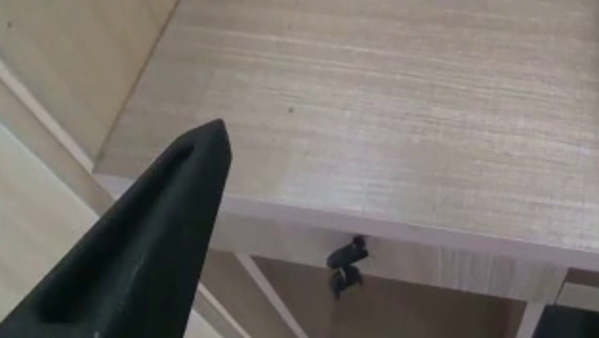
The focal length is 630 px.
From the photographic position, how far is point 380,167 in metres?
0.399

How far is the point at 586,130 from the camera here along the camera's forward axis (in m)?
0.385

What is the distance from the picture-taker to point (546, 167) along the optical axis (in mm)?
377

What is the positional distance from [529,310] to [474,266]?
0.486 ft

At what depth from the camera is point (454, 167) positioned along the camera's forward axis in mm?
389

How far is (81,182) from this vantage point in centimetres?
44.2

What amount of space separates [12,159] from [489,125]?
0.979 feet

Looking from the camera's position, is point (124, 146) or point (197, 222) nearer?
point (197, 222)

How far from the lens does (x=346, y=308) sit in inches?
38.14

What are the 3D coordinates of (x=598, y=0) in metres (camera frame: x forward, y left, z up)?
(0.440, -0.225, 0.127)

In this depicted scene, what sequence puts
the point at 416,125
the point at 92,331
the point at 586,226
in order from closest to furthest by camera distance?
1. the point at 92,331
2. the point at 586,226
3. the point at 416,125

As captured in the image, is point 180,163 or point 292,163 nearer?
point 180,163

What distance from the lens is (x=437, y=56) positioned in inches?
17.22

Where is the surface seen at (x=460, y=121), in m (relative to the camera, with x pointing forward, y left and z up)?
(0.405, -0.108, 0.031)

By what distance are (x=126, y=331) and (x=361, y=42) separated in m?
0.388

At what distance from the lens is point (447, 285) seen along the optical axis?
19.39 inches

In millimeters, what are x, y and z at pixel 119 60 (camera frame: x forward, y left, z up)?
(449, 119, 74)

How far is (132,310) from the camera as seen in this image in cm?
9.4

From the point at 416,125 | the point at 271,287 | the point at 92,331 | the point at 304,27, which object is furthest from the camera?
the point at 271,287

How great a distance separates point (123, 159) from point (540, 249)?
10.90 inches

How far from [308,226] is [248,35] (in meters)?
0.155

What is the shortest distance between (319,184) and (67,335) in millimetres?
319

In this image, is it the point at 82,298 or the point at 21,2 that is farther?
the point at 21,2
